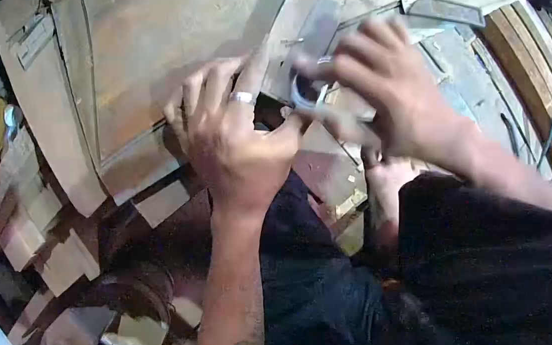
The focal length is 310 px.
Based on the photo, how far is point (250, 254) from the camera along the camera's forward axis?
0.281 meters

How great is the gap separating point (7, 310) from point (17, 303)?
62mm

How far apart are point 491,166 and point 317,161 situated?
77.7cm

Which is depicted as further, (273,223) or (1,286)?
(1,286)

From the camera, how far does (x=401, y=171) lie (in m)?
0.468

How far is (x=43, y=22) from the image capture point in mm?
277

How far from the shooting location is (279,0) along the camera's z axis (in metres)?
0.265

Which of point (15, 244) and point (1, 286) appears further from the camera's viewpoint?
point (1, 286)

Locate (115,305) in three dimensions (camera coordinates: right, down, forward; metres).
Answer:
(-0.413, 0.334, 0.657)

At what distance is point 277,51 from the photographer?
0.814ft

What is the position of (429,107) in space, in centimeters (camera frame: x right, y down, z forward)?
(12.2, -5.3, 22.0)

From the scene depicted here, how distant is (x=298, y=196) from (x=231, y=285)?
20.2 centimetres

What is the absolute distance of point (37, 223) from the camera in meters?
0.414

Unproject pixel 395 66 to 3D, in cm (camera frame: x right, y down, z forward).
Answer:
(9.2, -8.2, 21.4)

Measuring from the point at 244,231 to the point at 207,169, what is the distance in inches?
2.50

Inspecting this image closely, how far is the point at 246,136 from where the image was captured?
230mm

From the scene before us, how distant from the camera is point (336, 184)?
101.6cm

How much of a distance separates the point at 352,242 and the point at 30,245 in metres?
0.587

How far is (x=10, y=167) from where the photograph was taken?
1.094 feet

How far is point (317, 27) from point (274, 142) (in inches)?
4.34
